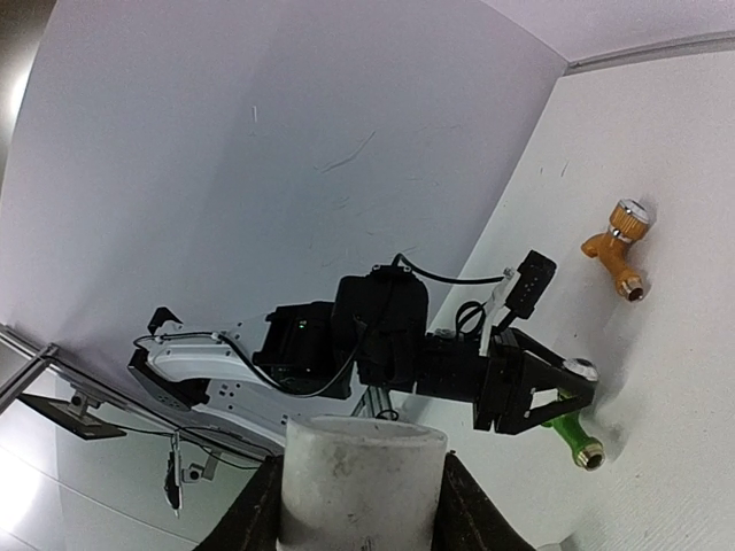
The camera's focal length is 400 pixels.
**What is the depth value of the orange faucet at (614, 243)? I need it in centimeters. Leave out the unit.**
34.2

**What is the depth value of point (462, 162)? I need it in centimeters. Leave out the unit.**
67.2

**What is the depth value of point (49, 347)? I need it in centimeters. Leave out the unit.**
71.1

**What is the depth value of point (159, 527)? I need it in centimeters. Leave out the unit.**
139.9

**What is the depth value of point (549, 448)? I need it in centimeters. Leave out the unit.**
34.4

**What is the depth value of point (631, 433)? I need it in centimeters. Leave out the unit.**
26.1

